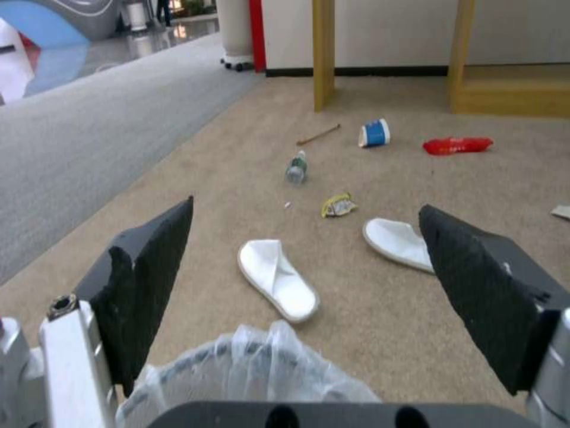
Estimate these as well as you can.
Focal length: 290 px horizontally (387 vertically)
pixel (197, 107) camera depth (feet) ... 5.9
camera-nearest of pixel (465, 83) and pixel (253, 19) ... pixel (465, 83)
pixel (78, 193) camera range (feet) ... 3.7
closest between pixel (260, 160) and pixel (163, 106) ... pixel (260, 160)
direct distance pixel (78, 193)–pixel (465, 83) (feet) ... 5.6
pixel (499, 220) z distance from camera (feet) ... 2.5
